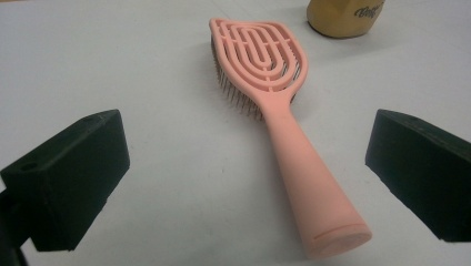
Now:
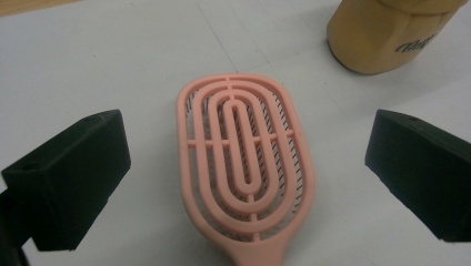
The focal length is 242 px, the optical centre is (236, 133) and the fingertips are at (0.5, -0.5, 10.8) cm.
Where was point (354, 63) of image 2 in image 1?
[327, 27]
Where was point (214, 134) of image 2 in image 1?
[237, 39]
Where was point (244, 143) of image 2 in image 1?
[258, 45]
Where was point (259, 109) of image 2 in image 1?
[266, 32]
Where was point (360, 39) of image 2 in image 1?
[330, 7]
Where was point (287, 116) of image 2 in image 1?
[286, 34]
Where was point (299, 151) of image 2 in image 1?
[295, 48]
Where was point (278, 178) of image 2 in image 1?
[282, 62]
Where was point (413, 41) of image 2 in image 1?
[365, 7]
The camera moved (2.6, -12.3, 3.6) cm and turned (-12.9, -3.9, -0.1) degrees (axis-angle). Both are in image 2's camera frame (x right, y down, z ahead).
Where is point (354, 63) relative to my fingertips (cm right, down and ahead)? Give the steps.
Match in image 1: (327, 27)
Lens distortion: small
Corrected for the turn = (327, 27) rotated by (12.9, 3.9, 0.1) degrees = (361, -51)
Parallax in y = -51 − 63 = -114 px
Pixels from centre = -51 − 133 = -184 px
Depth = (focal length × move down − pixels from centre × move ahead) / parallax = (242 × (-12.3) − (-184) × 3.6) / (-114) = (-2976.6 − (-662.4)) / (-114) = -2314.2 / (-114) = 20.3 cm
Right of the camera ≈ 10.1 cm
Down from the camera ≈ -6.0 cm
Offset = (right, down, depth) − fingertips = (10.1, -6.0, 20.3) − (0.5, -0.5, 10.8) = (9.6, -5.5, 9.5) cm
Is that point where the fingertips would close? no
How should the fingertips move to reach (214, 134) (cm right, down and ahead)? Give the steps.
Match in image 1: (237, 39)
Lens distortion: small
Corrected for the turn = (237, 39) rotated by (12.9, 3.9, 0.1) degrees = (255, -31)
Parallax in y = -31 − 134 = -165 px
Pixels from centre = -31 − 133 = -164 px
Depth = (focal length × move down − pixels from centre × move ahead) / parallax = (242 × (-12.3) − (-164) × 3.6) / (-165) = (-2976.6 − (-590.4)) / (-165) = -2386.2 / (-165) = 14.5 cm
Right of the camera = (x − centre x) × depth / focal length = (214 − 236) × 14.5 / 242 = -1.3 cm
Down from the camera = (y − centre y) × depth / focal length = (134 − 133) × 14.5 / 242 = 0.1 cm
Offset = (right, down, depth) − fingertips = (-1.3, 0.1, 14.5) − (0.5, -0.5, 10.8) = (-1.8, 0.6, 3.7) cm
Is that point where the fingertips would close? no
